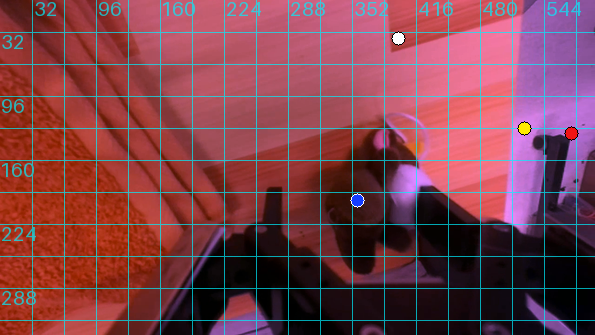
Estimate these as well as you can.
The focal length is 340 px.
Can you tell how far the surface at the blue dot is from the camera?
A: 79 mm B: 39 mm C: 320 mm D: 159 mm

D: 159 mm

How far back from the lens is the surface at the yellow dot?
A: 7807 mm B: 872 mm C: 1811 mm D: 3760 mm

B: 872 mm

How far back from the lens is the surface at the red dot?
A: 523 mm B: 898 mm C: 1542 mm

B: 898 mm

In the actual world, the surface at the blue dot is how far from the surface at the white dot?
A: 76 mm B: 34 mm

A: 76 mm

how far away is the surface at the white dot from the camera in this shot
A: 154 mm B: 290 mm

A: 154 mm

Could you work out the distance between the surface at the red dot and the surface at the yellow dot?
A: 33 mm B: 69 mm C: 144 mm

C: 144 mm

